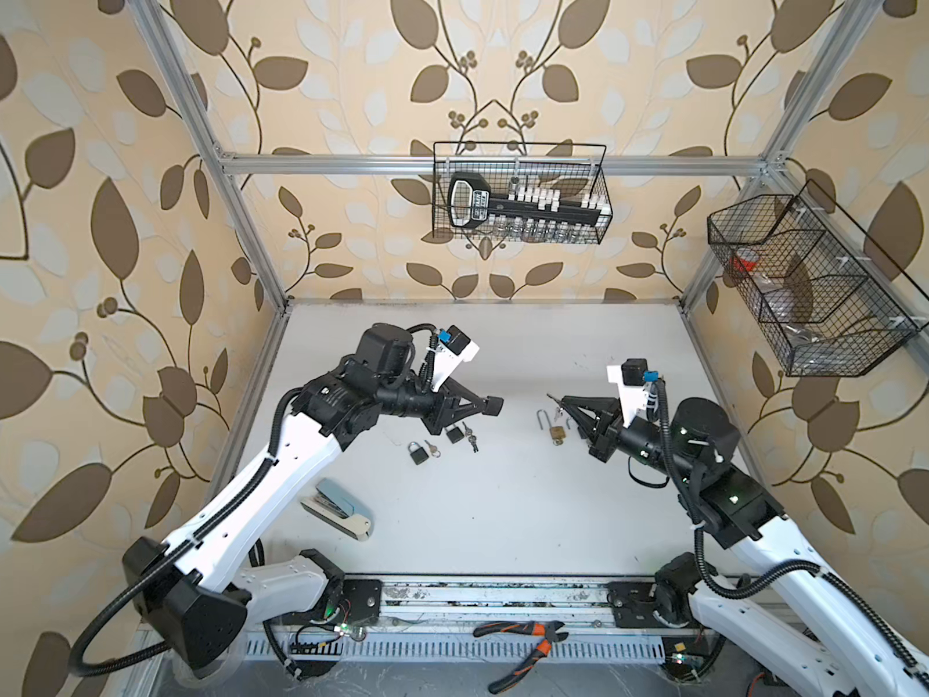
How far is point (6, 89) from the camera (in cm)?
52.7
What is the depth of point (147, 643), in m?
0.722
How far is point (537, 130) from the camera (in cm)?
89.4
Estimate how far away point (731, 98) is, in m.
0.845
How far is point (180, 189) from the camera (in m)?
0.851
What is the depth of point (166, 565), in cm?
38.2
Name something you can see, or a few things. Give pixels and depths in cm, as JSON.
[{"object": "black padlock", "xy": [419, 455], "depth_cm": 93.5}, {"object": "red orange pliers", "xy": [550, 630], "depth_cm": 72.2}, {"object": "red cap item in basket", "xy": [745, 259], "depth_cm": 89.3}, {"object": "black white tool in basket", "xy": [470, 200], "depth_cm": 85.8}]
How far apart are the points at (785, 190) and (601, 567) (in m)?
0.835
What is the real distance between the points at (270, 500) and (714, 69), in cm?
102.7
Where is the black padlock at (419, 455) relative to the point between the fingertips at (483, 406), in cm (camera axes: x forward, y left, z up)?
26.4, 12.4, -14.3
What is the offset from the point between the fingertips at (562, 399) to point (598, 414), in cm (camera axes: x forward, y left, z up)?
-5.4, -3.9, -1.5
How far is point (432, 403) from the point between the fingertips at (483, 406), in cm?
10.4
